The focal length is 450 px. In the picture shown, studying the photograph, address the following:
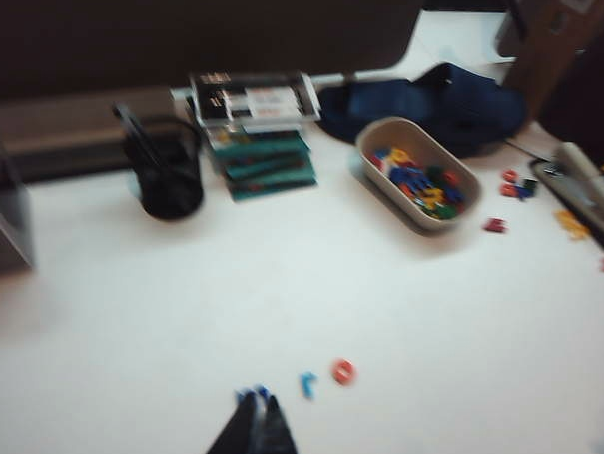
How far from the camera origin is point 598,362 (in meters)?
0.544

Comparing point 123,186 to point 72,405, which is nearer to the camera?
point 72,405

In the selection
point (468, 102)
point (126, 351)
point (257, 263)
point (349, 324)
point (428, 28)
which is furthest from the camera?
point (428, 28)

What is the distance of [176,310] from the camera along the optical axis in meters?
0.527

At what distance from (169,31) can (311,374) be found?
497 millimetres

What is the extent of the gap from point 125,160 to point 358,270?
368 millimetres

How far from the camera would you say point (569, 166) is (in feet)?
2.250

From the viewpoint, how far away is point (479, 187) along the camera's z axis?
62.7 cm

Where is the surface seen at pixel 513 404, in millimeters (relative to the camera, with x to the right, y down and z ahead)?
(234, 196, 501)

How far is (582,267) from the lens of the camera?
2.071 ft

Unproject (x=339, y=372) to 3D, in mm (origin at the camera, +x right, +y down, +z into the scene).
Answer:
(42, 160, 499)

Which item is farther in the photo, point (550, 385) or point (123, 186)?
point (123, 186)

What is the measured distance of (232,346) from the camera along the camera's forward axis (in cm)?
50.8

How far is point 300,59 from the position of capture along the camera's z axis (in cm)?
75.3

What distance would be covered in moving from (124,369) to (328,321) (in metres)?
0.231

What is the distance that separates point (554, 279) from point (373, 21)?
0.481 metres

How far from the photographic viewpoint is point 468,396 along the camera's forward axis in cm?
50.2

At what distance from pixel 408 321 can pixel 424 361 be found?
1.99 inches

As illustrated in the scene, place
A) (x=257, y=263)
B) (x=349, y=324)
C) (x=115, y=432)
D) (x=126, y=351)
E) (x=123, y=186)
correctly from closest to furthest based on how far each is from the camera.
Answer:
1. (x=115, y=432)
2. (x=126, y=351)
3. (x=349, y=324)
4. (x=257, y=263)
5. (x=123, y=186)

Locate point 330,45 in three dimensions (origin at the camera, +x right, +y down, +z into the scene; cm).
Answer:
(4.8, -29.9, 75.2)

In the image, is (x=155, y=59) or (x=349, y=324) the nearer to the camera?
(x=349, y=324)

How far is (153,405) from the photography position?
1.520ft

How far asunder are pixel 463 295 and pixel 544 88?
367 mm
